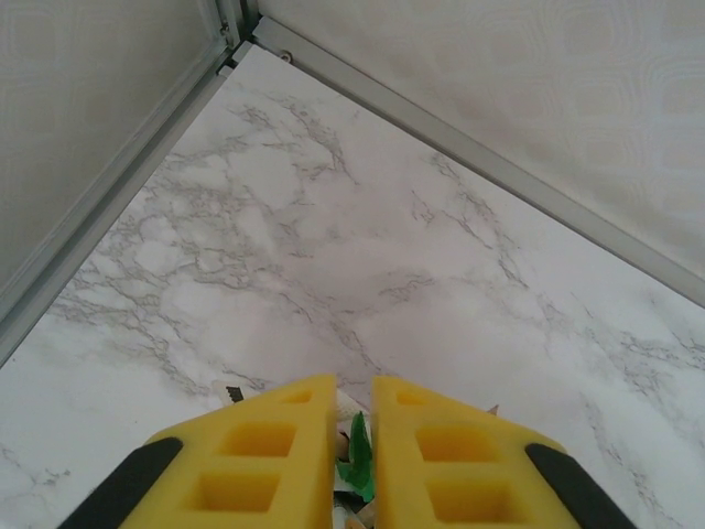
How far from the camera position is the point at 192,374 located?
294mm

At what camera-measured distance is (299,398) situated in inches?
3.17

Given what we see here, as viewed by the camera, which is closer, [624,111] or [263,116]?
[624,111]

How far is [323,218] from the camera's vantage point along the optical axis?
324 mm

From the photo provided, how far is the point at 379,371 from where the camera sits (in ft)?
0.997

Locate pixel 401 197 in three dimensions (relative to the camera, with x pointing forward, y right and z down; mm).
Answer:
(333, 39, -50)

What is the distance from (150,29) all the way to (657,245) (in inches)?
16.89

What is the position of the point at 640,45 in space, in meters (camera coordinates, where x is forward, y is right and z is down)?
(0.219, 0.149, -0.111)

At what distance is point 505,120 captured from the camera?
32.4 cm

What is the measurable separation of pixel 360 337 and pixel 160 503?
0.854ft

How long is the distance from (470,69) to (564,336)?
20.5cm

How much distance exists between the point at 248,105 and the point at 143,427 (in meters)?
0.246

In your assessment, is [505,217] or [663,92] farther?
[505,217]

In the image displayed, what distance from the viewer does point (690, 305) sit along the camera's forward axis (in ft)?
1.094

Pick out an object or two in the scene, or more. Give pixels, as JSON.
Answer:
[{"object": "green-wrapped packet", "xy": [361, 468]}]

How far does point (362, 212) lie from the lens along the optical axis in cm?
32.8

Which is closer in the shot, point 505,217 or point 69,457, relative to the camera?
point 69,457

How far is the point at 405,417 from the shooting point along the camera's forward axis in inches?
2.82
